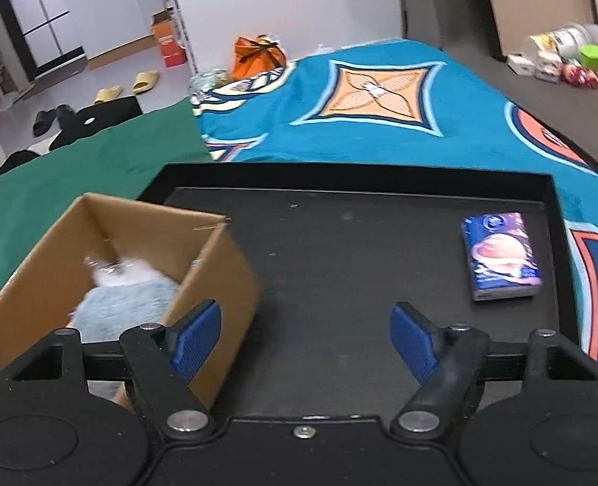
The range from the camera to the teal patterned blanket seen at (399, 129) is 41.4 centimeters.
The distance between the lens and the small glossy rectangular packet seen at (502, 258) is 24.9 centimeters.
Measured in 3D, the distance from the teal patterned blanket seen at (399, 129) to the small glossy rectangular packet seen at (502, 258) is 21.8 centimeters.
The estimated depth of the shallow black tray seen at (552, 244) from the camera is 26.4 centimeters.
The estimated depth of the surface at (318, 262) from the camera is 31.1 centimeters.
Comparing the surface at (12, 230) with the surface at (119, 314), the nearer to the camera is the surface at (119, 314).
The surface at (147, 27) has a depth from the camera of 207.6 centimeters.
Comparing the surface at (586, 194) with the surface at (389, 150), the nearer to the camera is the surface at (586, 194).
